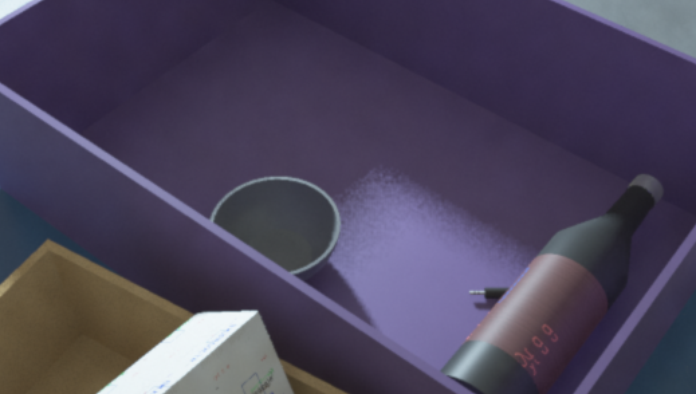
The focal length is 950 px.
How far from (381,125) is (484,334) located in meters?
0.33

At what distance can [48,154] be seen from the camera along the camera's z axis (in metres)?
0.81

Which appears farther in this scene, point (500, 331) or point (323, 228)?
point (323, 228)

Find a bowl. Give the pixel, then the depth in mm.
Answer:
(282, 223), 899 mm

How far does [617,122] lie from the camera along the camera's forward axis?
0.90 metres

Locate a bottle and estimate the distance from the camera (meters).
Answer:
[553,307], 0.750 meters

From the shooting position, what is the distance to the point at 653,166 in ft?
2.98

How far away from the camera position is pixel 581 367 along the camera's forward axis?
79.9cm

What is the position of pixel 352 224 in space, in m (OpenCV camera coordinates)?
(0.004, 0.026, 0.908)

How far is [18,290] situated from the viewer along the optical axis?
2.388 ft

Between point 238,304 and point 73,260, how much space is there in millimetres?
131

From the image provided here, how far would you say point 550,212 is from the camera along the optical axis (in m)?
0.92

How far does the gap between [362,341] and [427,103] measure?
0.44 meters

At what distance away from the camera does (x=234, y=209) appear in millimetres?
879

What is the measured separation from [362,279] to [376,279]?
12mm

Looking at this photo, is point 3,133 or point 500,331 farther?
point 3,133

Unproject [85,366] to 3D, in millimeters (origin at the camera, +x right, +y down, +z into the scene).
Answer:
(-222, 144, 807)

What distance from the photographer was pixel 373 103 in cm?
102.1
